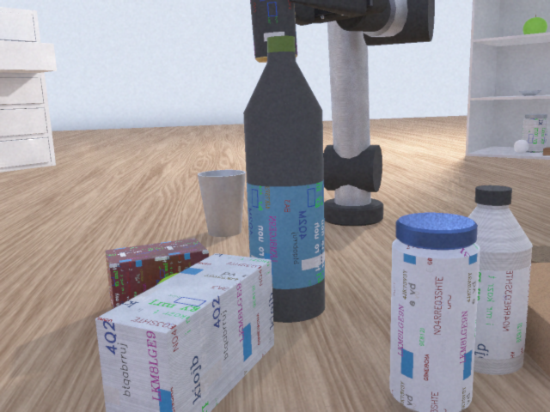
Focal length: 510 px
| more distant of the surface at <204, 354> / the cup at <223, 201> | the cup at <223, 201> |
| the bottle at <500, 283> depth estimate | 43 centimetres |
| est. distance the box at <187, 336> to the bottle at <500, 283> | 27 centimetres |
